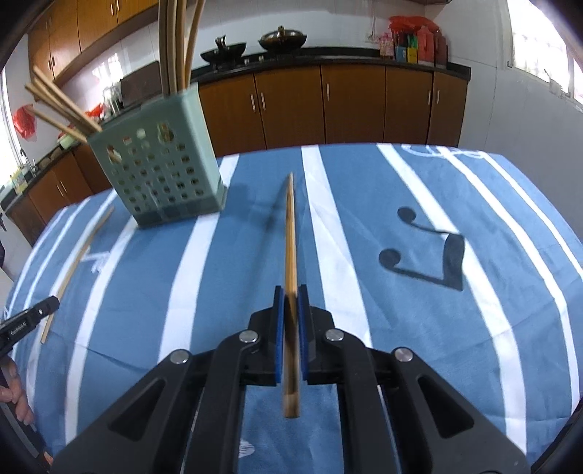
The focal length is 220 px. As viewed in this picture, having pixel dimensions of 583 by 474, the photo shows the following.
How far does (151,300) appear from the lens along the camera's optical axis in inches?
6.82

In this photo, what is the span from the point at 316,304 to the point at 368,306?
39 millimetres

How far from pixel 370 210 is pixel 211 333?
19.2 cm

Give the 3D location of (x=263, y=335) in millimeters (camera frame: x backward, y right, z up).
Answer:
(-82, -11, -39)

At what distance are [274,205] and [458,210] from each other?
8.78 inches

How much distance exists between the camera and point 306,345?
0.076 metres

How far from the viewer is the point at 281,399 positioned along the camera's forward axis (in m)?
0.113

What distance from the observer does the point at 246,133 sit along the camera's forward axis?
124.4cm

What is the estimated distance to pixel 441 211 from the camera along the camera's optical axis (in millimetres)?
216

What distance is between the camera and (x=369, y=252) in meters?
0.187

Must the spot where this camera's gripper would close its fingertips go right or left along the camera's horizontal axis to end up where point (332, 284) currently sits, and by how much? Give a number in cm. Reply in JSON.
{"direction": "right", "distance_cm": 3.2}

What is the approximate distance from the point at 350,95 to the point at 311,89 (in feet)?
0.786

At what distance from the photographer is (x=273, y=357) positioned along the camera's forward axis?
0.071 meters

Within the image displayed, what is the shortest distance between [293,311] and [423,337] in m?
0.098

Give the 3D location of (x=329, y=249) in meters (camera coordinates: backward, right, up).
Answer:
(-0.195, 0.034, -0.011)

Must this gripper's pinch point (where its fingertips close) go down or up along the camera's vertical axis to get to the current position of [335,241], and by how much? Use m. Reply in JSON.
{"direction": "up", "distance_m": 0.033}

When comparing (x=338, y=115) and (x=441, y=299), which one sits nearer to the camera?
(x=441, y=299)

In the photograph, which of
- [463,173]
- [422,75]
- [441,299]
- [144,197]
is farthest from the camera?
[422,75]

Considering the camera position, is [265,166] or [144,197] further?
[265,166]

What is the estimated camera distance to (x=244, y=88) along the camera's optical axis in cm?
104.0

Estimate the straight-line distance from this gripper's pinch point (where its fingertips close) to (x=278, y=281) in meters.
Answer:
0.049

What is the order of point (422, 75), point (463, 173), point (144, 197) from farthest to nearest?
point (422, 75) > point (463, 173) > point (144, 197)

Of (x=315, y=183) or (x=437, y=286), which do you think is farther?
(x=315, y=183)

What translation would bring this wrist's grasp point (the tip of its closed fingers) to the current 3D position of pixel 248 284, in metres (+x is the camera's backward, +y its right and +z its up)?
(-0.049, -0.035, -0.002)

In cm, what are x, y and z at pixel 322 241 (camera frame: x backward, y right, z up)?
(-20.2, 2.9, -0.4)

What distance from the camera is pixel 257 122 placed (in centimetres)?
120.4

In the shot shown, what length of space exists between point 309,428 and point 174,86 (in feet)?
0.888
